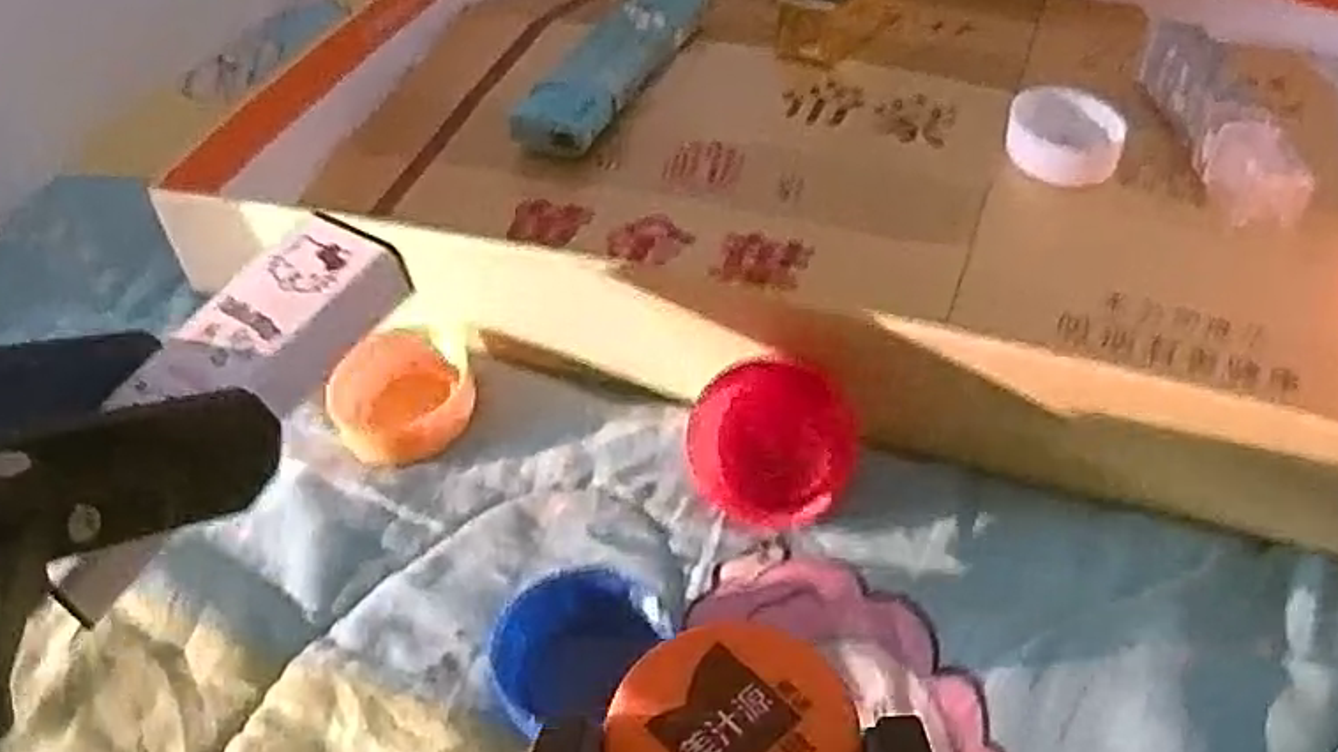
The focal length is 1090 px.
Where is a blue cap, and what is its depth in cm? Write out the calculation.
Location: (569, 638)
Edges: (508, 717), (622, 575)
Apparent size = √((622 − 508)² + (717 − 575)²) = 182 px
Real size ≈ 3.0 cm
Distance = focal length × real size ÷ apparent size = 1090 × 3.0 ÷ 182 = 18.0 cm
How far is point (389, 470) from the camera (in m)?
0.210
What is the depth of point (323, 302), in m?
0.161
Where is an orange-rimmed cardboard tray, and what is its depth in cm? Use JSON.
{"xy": [676, 279], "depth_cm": 19.4}
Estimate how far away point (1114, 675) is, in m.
0.173
